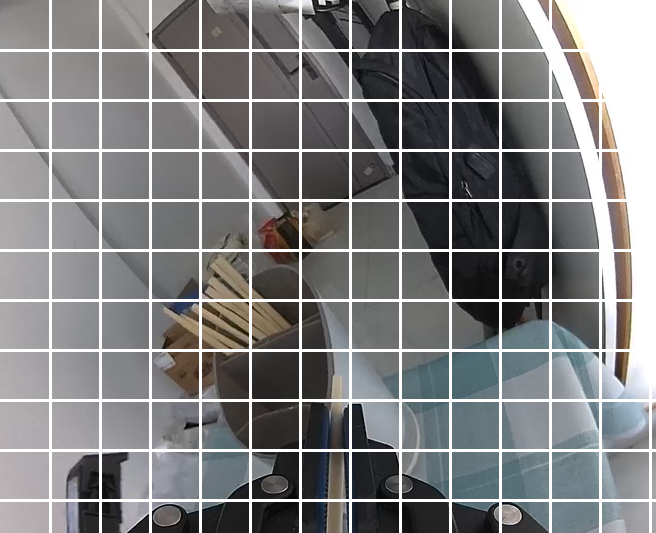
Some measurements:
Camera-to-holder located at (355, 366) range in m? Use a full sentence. Along the camera's viewing axis, the holder located at (355, 366) is 0.22 metres out.
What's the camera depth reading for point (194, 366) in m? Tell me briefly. Point (194, 366) has a depth from the camera of 1.16 metres.
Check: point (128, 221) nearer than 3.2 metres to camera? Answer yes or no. Yes
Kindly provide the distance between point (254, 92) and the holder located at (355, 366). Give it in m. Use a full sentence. The Euclidean distance from point (254, 92) to the holder located at (355, 366) measures 2.49 metres.
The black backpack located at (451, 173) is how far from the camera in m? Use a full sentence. The distance from the camera to the black backpack located at (451, 173) is 0.36 metres.
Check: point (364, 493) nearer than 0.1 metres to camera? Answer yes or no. Yes
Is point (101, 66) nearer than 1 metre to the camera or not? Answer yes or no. No
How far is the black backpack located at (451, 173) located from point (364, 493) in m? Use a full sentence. The distance separating the black backpack located at (451, 173) and point (364, 493) is roughly 0.36 metres.
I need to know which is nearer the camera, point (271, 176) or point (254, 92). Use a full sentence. In the depth comparison of point (271, 176) and point (254, 92), the closer one is point (254, 92).
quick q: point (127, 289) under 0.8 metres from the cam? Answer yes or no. No
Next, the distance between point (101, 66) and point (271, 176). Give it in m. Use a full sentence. Measured in 3D, the distance from point (101, 66) to point (271, 176) is 1.53 metres.
